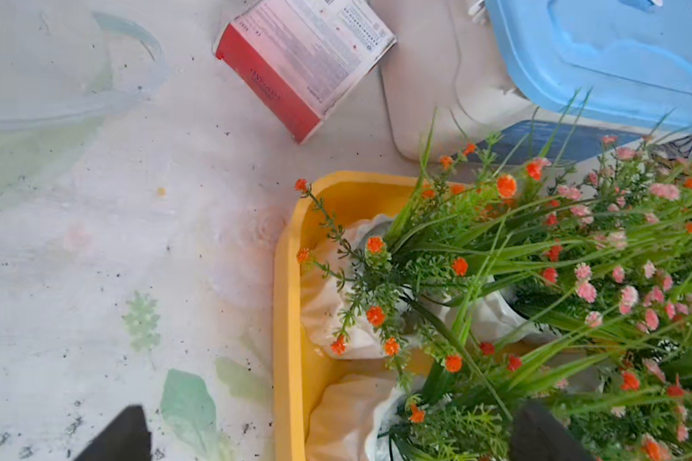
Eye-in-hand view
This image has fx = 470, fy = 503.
<question>In a list sorted by increasing x-coordinate, would an object exactly at the image centre come after or before the blue lid?</question>
<answer>before</answer>
<question>Is the pixel column number of the potted gypsophila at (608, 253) higher than that of the image's centre column?</question>
<answer>yes</answer>
<question>In a coordinate system for this image where y increases upward, would the potted gypsophila get a higher y value than the blue lid?</question>
<answer>no</answer>
